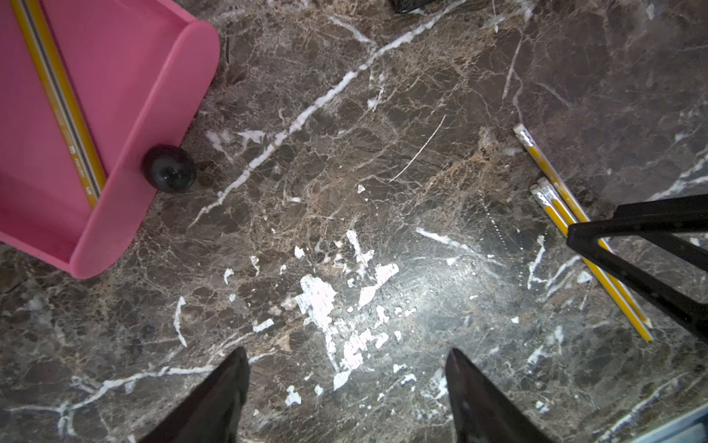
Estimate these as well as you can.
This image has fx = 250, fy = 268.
Q: In this wrist-cam shot, is the yellow pencil @ 57,95 on the left or the right side of the fingers?
A: I'd say left.
Q: If the end effector travels 16 centimeters straight along where it's pointed, does it stop short of the yellow pencil @ 57,95?
A: no
Q: How big a vertical shift, in the gripper's frame, aims the gripper at the yellow pencil @ 57,95? Use centimetres.
A: Looks like 8.4 centimeters up.
